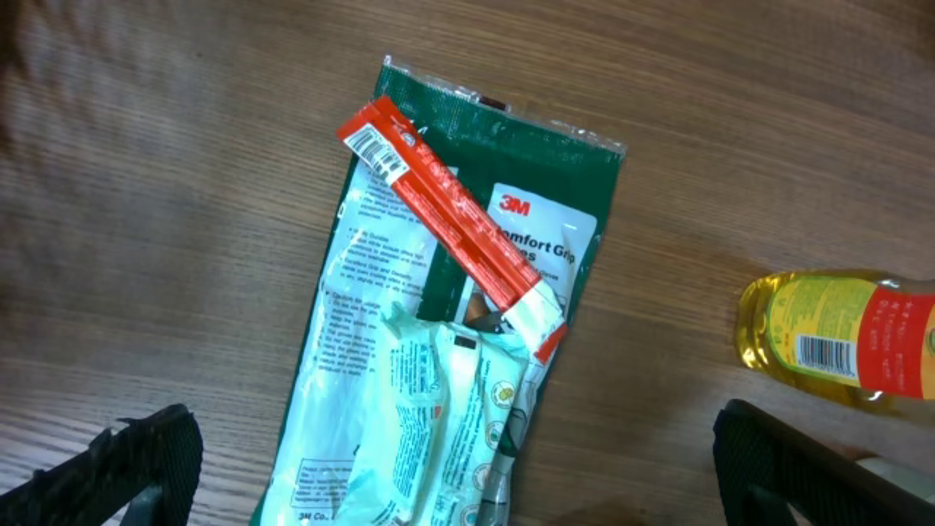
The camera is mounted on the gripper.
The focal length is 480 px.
On which side, left or right, of the fingers is the green packet?
right

What's the horizontal offset of the small bottle from the tool tip in this view? In millimetres, please. Just the number. Use signs: + is right.
170

Ignoring left-right and up-down, how far ahead of the fingers along the gripper's pointing direction is the green packet? In millimetres, please. Just the number.
183

What advance is still needed to bring the fingertips level with the small bottle? In millimetres, please. Just the number.
112

